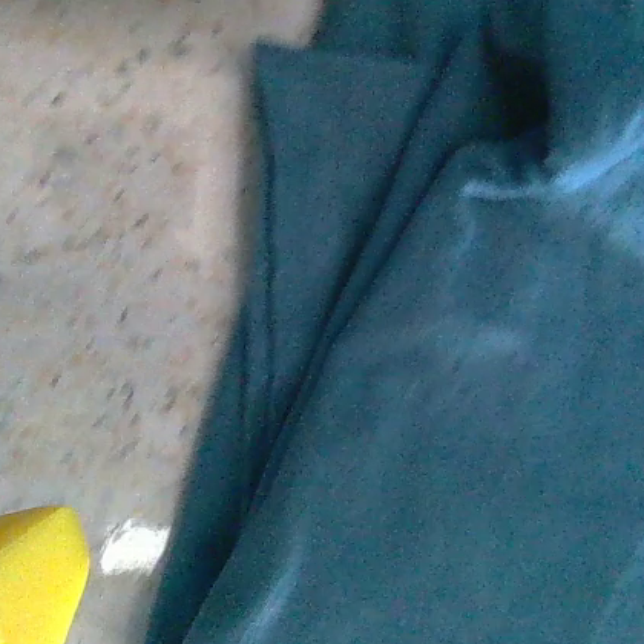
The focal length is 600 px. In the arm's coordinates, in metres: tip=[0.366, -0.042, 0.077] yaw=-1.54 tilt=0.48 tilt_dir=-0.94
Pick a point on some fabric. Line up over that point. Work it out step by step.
Fabric: at (548, 316)
Where the gripper would land: (289, 426)
Error right in the picture ≈ 0.068 m
Error up in the picture ≈ 0.023 m
Picture right, in the arm's axes = (cos(yaw), sin(yaw)) = (cos(-1.54), sin(-1.54)) = (0.031, -1.000)
Picture up, in the arm's axes = (-sin(yaw), cos(yaw)) = (1.000, 0.031)
Move = error right · picture right + error up · picture up = 0.068 · (0.031, -1.000) + 0.023 · (1.000, 0.031) = (0.025, -0.067) m
Goal = tip + move = (0.366, -0.042) + (0.025, -0.067) = (0.391, -0.109) m
Length of the move = √(0.025² + (-0.067)²) = 0.072 m
Lined up before moving (within 0.02 m)? 0.072 ≥ 0.02, so no
